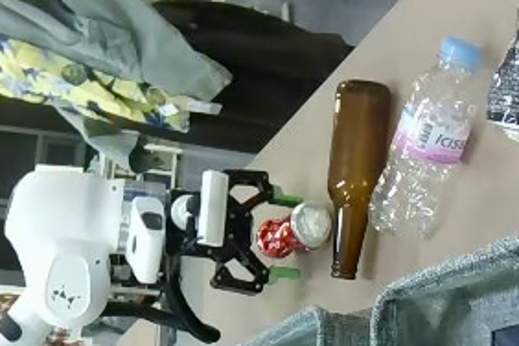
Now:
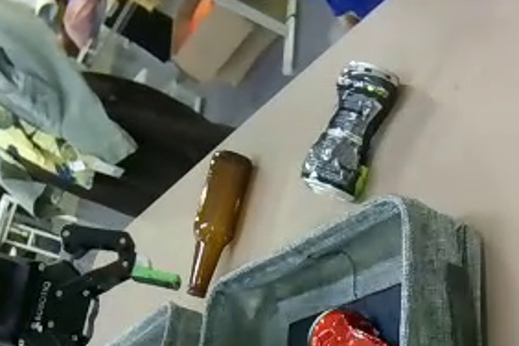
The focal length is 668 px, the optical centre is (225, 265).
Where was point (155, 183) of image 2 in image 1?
[262, 114]
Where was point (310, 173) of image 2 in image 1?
[502, 114]
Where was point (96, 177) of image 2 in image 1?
[192, 118]
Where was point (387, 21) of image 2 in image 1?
out of view
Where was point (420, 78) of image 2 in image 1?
out of view
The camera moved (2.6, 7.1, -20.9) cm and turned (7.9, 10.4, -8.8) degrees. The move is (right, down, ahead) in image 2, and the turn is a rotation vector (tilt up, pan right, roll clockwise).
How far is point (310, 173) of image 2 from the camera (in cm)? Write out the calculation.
Match in image 1: (502, 114)
Lens distortion: too large to triangulate
Depth ~ 62.9 cm
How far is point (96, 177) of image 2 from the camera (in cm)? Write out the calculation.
Match in image 1: (192, 118)
Lens distortion: small
Corrected for the turn = (192, 118) rotated by (-7.9, -10.4, 8.8) degrees = (86, 197)
Parallax in y = 197 - 177 = 20 px
Pixels from centre = 197 - 265 = -68 px
Depth = (focal length * move down - pixels from centre * move ahead) / parallax = (668 * 7.1 - (-68) * (-20.9)) / 20 = (4742.8 - 1421.2) / 20 = 3321.6 / 20 = 166.1 cm
